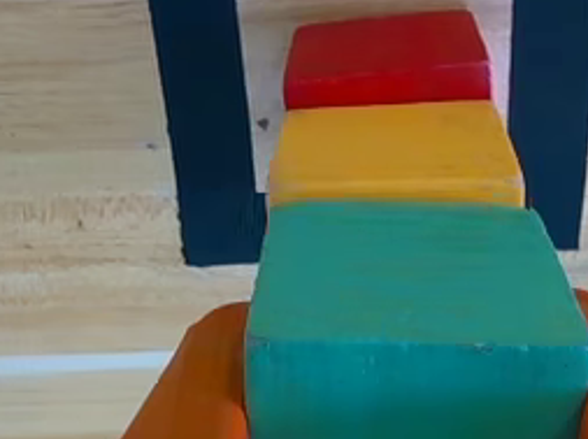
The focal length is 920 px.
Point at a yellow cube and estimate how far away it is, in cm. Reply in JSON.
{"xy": [433, 149], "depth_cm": 15.0}
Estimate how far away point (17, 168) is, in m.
0.23
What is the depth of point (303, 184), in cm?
14.2
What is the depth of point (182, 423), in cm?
10.9
